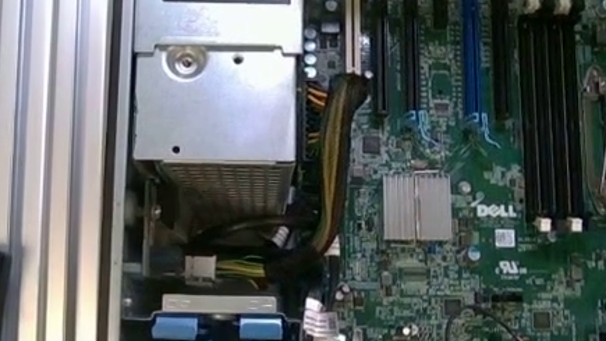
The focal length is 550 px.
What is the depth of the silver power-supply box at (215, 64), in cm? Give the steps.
Physical size ≈ 6.2 cm
Endpoints: (136, 64), (298, 66)
Size in pixels = √((298 − 136)² + (66 − 64)²) = 162 px
Distance from the camera = focal length × physical size / size in pixels = 550 × 6.2 / 162 = 21.0 cm
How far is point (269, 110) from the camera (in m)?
0.210
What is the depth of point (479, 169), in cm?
35.7
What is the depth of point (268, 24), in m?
0.212
